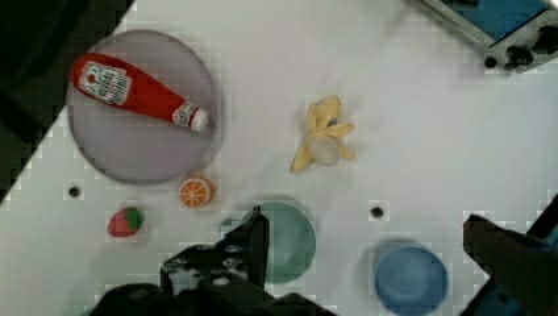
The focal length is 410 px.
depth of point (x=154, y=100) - 55 centimeters
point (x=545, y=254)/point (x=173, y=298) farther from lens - Point (x=545, y=254)
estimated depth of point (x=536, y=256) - 12 centimeters
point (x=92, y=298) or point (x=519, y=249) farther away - Point (x=92, y=298)
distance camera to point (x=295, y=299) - 9 centimeters
